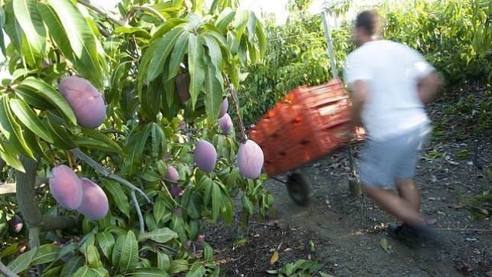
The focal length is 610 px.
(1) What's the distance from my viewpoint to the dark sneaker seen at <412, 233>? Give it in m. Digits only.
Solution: 4.23
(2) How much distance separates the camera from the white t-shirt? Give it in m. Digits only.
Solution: 4.10
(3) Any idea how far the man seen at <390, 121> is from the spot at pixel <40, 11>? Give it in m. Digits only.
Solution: 2.45
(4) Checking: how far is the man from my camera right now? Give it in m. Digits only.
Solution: 4.09
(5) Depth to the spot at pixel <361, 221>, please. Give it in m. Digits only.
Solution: 4.87
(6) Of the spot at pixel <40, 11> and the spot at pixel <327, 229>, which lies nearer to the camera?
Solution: spot at pixel <40, 11>
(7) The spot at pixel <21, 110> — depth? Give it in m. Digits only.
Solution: 2.59
